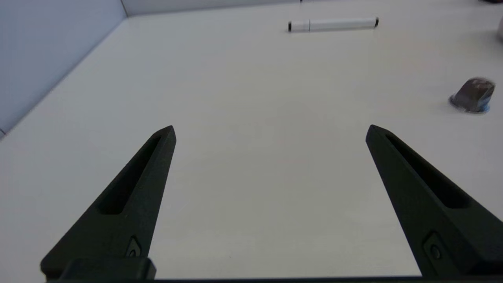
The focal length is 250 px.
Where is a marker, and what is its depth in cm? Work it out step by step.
Position in the image: (333, 25)
Opposite edges: (287, 26), (378, 23)
Span in pixels = sqrt((378 - 287)^2 + (26 - 23)^2) = 91 px
Actual span: about 15.4 cm
Depth = focal length * actual span / span in pixels = 250 * 15.4 / 91 = 42.3 cm
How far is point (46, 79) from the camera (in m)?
0.356
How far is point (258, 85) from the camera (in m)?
0.327
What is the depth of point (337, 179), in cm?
21.0
